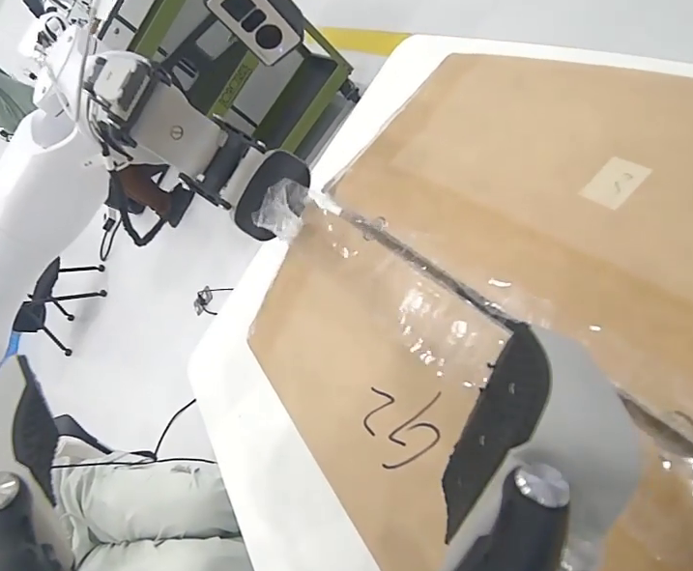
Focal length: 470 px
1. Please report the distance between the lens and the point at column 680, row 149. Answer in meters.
The point at column 680, row 149 has a depth from the camera of 0.192 m.
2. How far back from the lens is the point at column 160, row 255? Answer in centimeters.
The point at column 160, row 255 has a depth from the camera of 269.7 cm.
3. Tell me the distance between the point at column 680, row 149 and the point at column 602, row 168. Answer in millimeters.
Straight-line distance, the point at column 680, row 149 to the point at column 602, row 168: 27 mm.
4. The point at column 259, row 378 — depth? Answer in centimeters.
From the lens, the point at column 259, row 378 is about 60.4 cm away.
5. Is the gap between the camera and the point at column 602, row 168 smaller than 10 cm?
no
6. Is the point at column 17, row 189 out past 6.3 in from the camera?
yes
